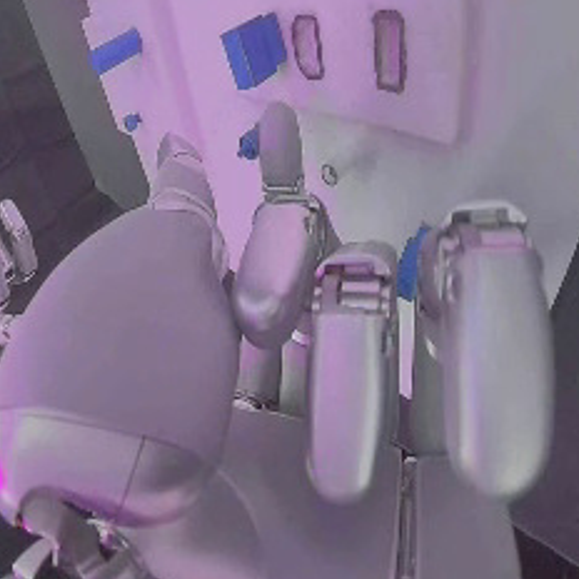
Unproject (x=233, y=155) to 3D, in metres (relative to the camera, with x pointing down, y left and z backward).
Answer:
(-0.075, 0.039, -0.227)

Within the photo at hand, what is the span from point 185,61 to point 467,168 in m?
0.18

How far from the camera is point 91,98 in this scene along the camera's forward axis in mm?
393

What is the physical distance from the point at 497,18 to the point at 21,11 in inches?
45.94

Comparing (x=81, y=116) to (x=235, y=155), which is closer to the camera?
(x=235, y=155)

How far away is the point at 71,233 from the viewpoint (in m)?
1.16

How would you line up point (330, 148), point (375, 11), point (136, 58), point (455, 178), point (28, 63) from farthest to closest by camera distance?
point (28, 63) > point (136, 58) > point (330, 148) > point (455, 178) > point (375, 11)

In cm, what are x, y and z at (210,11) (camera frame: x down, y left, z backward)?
(-12.1, 3.9, -15.4)

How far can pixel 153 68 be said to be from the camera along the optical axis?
207 millimetres

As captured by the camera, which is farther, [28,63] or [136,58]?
[28,63]

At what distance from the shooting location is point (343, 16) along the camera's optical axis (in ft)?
0.35

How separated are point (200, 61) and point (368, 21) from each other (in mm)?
125

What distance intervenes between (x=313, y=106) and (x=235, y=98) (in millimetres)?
66

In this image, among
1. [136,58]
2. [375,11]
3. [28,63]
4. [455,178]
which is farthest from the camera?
[28,63]

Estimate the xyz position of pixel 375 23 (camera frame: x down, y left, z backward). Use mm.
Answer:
(-72, -33, -102)

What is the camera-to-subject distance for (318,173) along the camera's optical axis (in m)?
0.18

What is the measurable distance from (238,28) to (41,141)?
117.3 cm

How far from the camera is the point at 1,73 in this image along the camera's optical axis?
670mm

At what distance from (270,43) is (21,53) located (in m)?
1.09

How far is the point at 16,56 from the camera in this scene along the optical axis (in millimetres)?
688

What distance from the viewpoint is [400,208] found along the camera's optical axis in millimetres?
157

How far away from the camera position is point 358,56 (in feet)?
0.38

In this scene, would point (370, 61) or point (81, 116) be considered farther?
point (81, 116)
